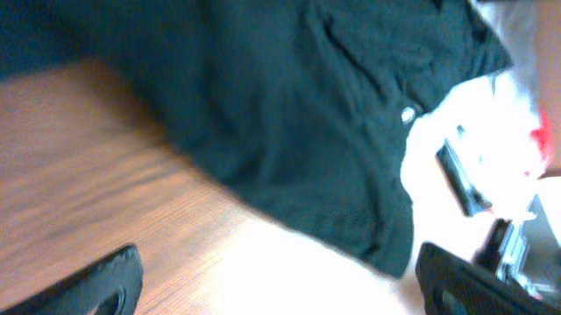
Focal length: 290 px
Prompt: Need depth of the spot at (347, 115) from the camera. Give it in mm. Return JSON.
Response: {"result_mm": 306}

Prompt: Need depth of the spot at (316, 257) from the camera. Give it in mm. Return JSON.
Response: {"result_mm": 255}

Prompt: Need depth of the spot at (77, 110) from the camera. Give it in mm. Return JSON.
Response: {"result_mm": 177}

